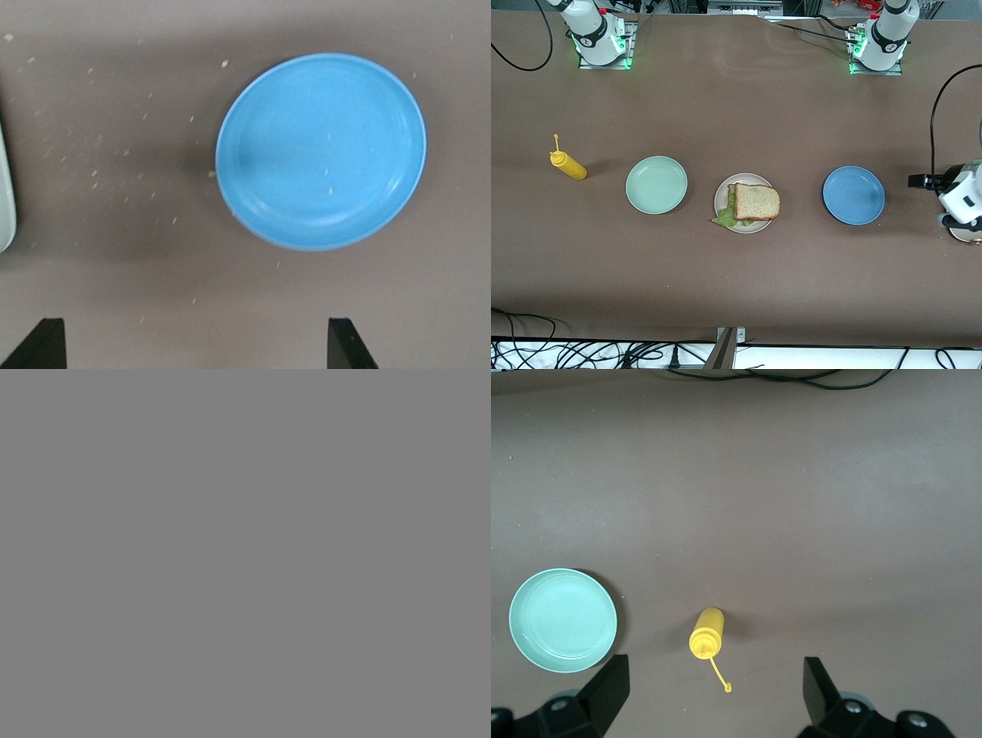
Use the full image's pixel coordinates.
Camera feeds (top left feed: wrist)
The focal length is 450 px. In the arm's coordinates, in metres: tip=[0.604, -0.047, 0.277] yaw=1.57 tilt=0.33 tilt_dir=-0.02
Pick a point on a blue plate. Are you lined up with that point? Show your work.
Blue plate: at (321, 148)
Where the gripper would land: (216, 104)
Offset right in the picture: about 0.102 m
Offset up in the picture: about -0.045 m
Picture right, in the arm's axes = (cos(yaw), sin(yaw)) = (cos(1.57), sin(1.57)) = (0.001, 1.000)
Picture up, in the arm's axes = (-sin(yaw), cos(yaw)) = (-1.000, 0.001)
Move = offset right * picture right + offset up * picture up = 0.102 * (0.001, 1.000) + (-0.045) * (-1.000, 0.001) = (0.045, 0.102) m
New position = tip + move = (0.604, -0.047) + (0.045, 0.102) = (0.649, 0.055) m
Distance to move = sqrt(0.045^2 + 0.102^2) = 0.111 m
Lined up (within 0.02 m)? 0.111 >= 0.02, so no
